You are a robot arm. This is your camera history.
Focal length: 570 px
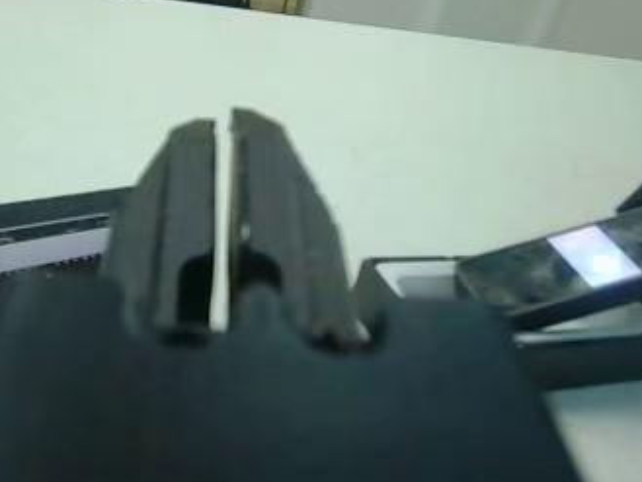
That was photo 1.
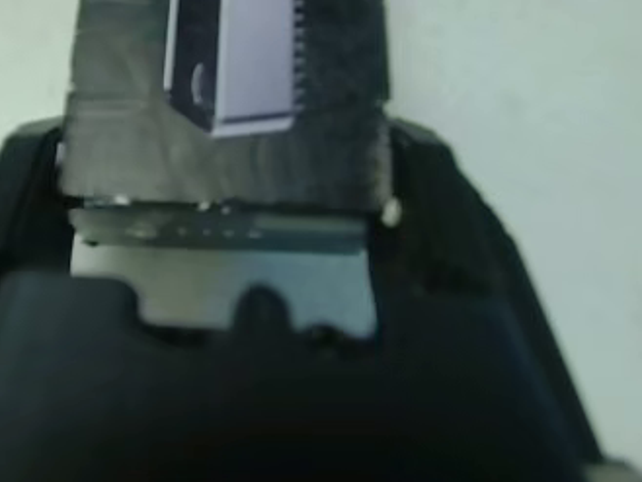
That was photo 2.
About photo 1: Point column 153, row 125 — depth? 32.1 cm
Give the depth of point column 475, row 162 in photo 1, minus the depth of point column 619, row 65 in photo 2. 20.1 cm
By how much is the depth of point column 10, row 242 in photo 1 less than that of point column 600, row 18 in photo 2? 4.2 cm
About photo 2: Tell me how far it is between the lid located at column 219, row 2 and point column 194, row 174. 3.2 cm
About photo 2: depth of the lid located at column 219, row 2 9.6 cm
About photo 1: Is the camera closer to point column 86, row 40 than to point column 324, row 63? Yes
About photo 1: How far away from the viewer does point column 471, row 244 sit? 30.4 cm
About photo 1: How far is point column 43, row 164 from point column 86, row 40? 21.2 cm
